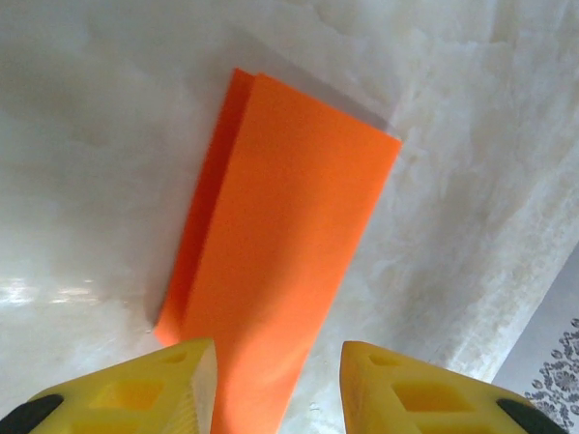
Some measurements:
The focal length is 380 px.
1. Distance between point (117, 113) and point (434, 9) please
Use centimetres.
It comes to 14.2 cm.
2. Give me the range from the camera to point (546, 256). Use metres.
Looks like 0.486 m.
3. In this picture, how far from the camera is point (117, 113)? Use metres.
It's 0.104 m away.
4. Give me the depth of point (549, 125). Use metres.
About 0.307 m.
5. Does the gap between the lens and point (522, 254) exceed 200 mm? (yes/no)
Yes
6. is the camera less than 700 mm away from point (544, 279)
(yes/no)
Yes
